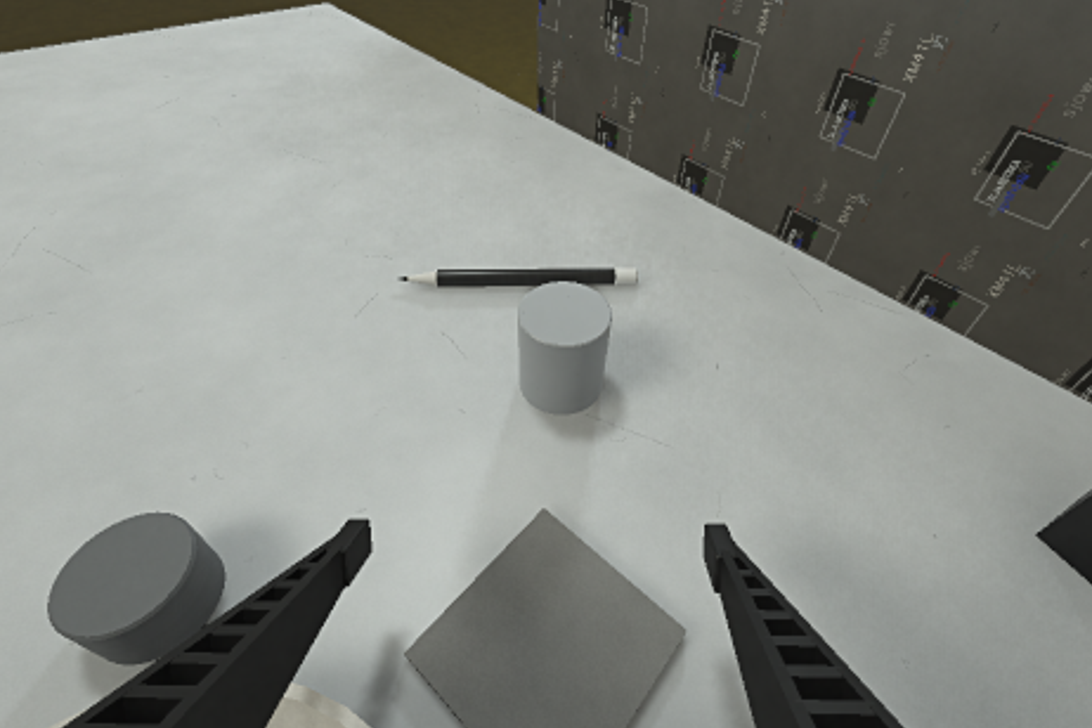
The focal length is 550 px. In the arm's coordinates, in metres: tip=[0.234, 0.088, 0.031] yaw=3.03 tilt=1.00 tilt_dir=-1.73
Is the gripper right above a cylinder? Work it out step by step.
Cylinder: pixel (563, 346)
Where the gripper would land, going straight down: (535, 590)
Offset right in the picture ≈ 0.005 m
Offset up in the picture ≈ 0.073 m
Picture right, in the arm's axes = (cos(yaw), sin(yaw)) = (cos(3.03), sin(3.03)) = (-0.994, 0.111)
Picture up, in the arm's axes = (-sin(yaw), cos(yaw)) = (-0.111, -0.994)
Move = offset right × picture right + offset up × picture up = 0.005 × (-0.994, 0.111) + 0.073 × (-0.111, -0.994) = (-0.013, -0.072) m
Target = tip + move = (0.234, 0.088) + (-0.013, -0.072) = (0.221, 0.016) m
Length of the move = √((-0.013)² + (-0.072)²) = 0.073 m
Lined up (within 0.02 m)? 0.073 ≥ 0.02, so no
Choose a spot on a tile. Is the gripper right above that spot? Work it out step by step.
Tile: pixel (547, 651)
Where the gripper would land, going straight down: (535, 590)
Offset right in the picture ≈ 0.005 m
Offset up in the picture ≈ -0.018 m
Picture right, in the arm's axes = (cos(yaw), sin(yaw)) = (cos(3.03), sin(3.03)) = (-0.994, 0.111)
Picture up, in the arm's axes = (-sin(yaw), cos(yaw)) = (-0.111, -0.994)
Move = offset right × picture right + offset up × picture up = 0.005 × (-0.994, 0.111) + (-0.018) × (-0.111, -0.994) = (-0.003, 0.018) m
Target = tip + move = (0.234, 0.088) + (-0.003, 0.018) = (0.231, 0.106) m
Length of the move = √((-0.003)² + 0.018²) = 0.018 m
Lined up (within 0.02 m)? 0.018 < 0.02, so yes
